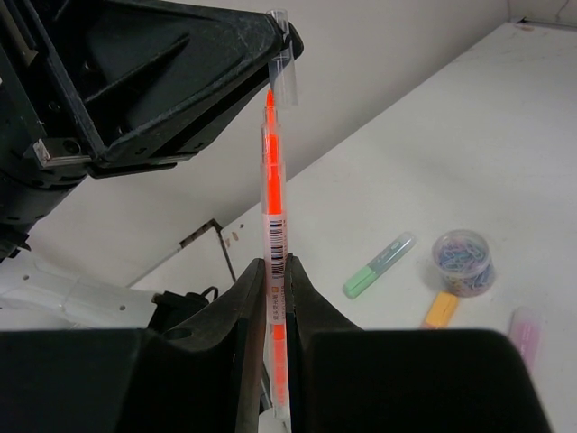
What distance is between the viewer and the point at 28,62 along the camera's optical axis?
0.142 metres

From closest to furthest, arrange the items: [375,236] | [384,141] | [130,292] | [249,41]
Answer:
[249,41] < [130,292] < [375,236] < [384,141]

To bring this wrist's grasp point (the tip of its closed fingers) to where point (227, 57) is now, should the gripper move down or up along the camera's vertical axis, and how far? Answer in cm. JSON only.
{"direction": "up", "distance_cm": 7.6}

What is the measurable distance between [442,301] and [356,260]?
0.140 meters

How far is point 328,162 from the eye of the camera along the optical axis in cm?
68.6

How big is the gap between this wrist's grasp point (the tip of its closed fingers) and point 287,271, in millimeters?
25

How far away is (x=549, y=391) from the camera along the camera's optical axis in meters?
0.315

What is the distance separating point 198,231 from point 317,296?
68.5 centimetres

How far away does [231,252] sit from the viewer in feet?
2.181

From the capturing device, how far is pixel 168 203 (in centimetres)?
70.5

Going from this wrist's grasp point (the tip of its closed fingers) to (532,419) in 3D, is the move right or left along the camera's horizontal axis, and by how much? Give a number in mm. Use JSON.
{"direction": "right", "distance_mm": 26}

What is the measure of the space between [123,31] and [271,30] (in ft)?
0.214

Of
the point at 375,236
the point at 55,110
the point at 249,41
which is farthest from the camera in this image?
the point at 375,236

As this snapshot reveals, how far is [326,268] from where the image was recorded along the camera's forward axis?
52.8cm

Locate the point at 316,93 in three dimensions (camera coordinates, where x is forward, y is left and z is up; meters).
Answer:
(0.678, -0.051, 0.239)

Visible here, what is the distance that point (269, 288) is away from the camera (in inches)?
4.26

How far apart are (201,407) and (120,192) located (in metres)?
0.696

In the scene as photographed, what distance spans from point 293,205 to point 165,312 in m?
0.316

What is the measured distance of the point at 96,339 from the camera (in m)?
0.035

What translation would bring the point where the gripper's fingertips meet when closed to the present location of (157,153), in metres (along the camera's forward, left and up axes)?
(0.013, 0.055, 0.049)

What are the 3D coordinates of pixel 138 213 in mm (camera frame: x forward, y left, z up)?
(695, 297, 11)

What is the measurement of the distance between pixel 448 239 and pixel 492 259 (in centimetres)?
6.4

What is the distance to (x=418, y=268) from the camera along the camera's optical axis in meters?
0.454

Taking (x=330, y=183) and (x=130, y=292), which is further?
(x=330, y=183)

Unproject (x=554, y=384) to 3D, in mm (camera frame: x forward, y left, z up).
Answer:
(317, -237, -149)

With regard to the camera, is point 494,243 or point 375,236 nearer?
point 494,243

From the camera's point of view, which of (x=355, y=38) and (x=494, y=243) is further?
(x=355, y=38)
